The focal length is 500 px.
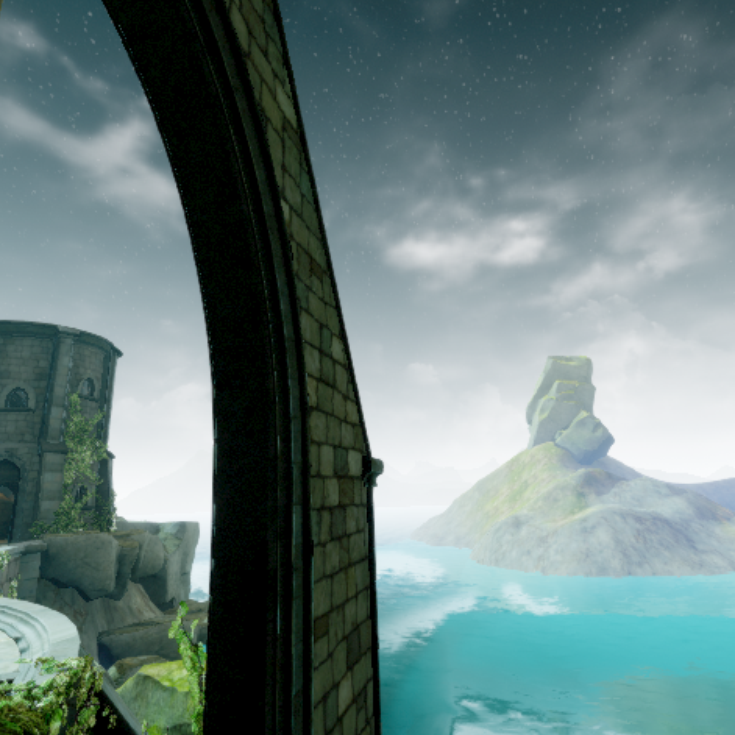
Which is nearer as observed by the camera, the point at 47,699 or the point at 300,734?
the point at 47,699

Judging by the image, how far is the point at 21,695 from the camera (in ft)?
10.3

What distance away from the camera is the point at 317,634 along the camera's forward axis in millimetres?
4228

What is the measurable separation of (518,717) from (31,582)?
999 inches

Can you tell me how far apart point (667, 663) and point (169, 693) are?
29751mm

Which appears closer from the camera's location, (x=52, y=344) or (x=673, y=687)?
(x=52, y=344)

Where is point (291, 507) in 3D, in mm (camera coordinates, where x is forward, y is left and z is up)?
(4100, 615, -1140)

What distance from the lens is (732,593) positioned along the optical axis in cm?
3267

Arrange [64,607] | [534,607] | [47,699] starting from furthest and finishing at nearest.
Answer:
[534,607]
[64,607]
[47,699]

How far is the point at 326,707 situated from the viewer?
14.0 ft

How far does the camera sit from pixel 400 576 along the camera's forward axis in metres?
59.9

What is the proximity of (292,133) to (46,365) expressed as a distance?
79.0ft

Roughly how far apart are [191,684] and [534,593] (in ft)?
126

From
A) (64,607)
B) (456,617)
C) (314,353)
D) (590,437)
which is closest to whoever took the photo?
(314,353)

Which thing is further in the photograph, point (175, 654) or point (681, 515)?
point (681, 515)

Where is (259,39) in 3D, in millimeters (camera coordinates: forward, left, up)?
(4307, 927, 2845)

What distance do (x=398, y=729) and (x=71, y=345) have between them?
29104 mm

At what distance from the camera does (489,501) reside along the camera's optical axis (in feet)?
217

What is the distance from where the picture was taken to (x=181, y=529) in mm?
30403

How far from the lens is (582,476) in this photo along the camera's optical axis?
162 feet

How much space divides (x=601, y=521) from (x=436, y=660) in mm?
17122

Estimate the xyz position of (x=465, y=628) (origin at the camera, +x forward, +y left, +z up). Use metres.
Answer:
(38.53, -7.62, -19.99)

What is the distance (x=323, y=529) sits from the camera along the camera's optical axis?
4.55 meters
